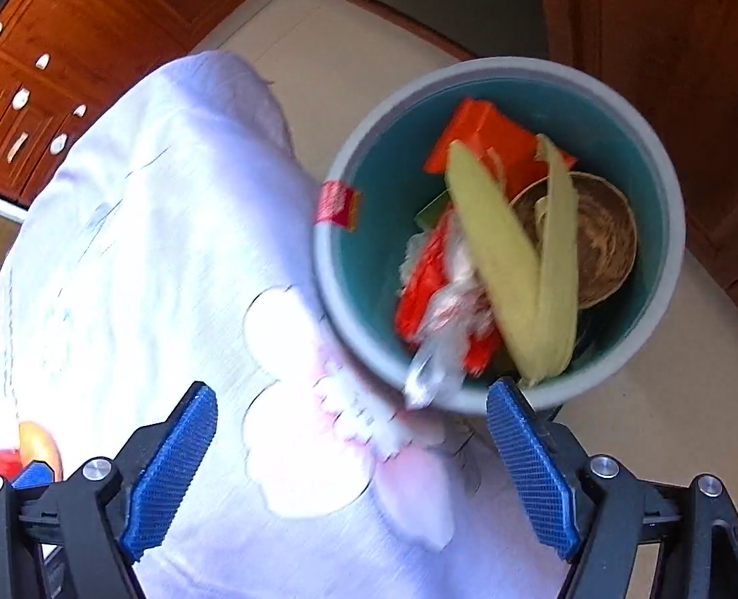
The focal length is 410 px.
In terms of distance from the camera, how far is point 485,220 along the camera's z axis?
241 mm

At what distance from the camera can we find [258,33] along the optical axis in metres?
1.037

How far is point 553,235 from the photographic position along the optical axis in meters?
0.216

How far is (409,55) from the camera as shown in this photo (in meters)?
0.776

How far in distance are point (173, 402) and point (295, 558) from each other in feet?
0.357

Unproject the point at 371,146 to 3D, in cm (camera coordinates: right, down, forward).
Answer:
(0.3, -11.0, 28.2)

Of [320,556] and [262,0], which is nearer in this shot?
[320,556]

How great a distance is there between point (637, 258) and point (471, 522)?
0.679 ft

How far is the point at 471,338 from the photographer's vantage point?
0.793 feet

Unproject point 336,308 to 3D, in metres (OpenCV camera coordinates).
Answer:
(-0.019, 0.005, 0.245)

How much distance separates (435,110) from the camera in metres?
0.276

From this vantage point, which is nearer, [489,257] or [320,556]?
[320,556]

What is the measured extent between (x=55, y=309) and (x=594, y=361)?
1.393 ft

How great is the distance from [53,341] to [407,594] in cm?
35.1

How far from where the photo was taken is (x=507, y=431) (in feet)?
0.321

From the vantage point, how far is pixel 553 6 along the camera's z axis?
0.317 m

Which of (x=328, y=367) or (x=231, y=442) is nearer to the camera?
(x=231, y=442)

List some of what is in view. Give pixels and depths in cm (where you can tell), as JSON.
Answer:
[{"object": "teal bin", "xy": [675, 222], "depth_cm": 17.0}, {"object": "brown paper bowl", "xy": [609, 240], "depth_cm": 26.2}, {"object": "orange wrapper", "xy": [491, 136], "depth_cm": 26.0}, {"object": "pale yellow corn husk", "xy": [502, 243], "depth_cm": 23.4}, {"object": "beige tiled floor", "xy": [711, 383]}]
